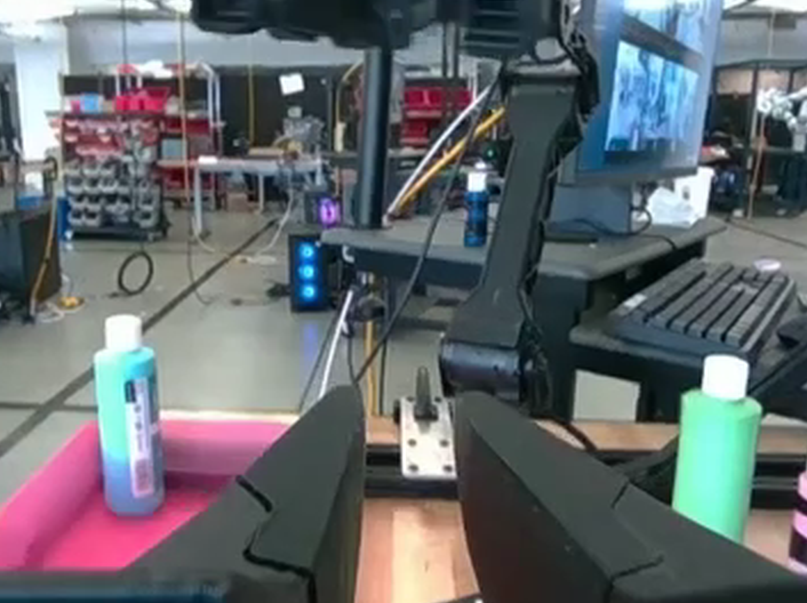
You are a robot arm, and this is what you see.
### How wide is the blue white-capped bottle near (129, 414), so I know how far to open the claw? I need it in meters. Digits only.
0.048

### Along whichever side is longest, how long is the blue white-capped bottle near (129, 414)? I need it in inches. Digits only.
6.5

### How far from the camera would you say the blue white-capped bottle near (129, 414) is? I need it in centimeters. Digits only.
59.0

